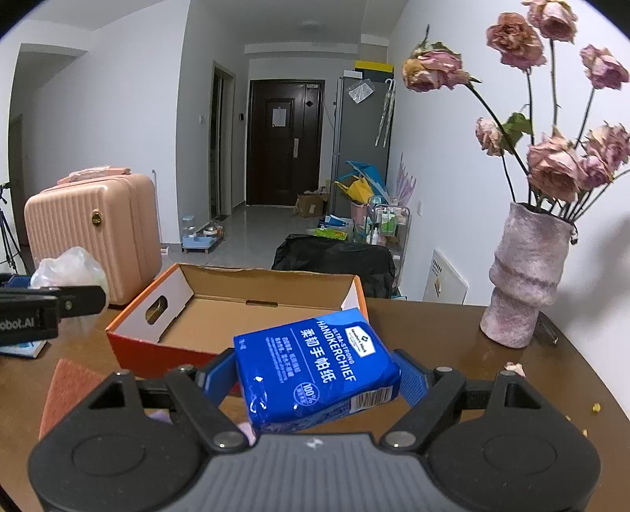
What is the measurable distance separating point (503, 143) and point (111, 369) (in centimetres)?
61.7

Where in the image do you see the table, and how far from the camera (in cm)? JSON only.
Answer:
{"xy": [452, 347], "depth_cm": 43.3}

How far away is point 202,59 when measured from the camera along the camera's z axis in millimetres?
2239

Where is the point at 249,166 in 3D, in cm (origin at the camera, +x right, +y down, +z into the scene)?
(-108.0, -190.6, 438.9)

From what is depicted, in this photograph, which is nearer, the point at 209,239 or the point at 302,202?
the point at 209,239

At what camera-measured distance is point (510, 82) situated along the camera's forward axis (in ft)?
2.003

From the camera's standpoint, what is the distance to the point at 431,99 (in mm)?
1388

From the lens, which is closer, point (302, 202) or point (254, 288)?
point (254, 288)

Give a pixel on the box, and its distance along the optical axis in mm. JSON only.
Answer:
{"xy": [221, 315], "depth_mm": 480}

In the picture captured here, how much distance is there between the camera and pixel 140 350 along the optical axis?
0.299 meters

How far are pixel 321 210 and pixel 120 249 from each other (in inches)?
151.41

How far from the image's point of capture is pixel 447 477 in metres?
0.041

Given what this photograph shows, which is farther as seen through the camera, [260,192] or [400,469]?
[260,192]

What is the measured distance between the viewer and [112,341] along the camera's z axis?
0.299 meters

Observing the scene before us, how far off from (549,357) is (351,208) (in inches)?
95.08

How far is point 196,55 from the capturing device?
207.1cm

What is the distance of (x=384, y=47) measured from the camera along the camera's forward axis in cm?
254.1

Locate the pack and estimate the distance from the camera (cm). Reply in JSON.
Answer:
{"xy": [315, 370], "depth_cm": 12.1}

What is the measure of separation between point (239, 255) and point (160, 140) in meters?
1.377

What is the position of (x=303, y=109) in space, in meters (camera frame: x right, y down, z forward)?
(-0.187, -2.707, 3.957)
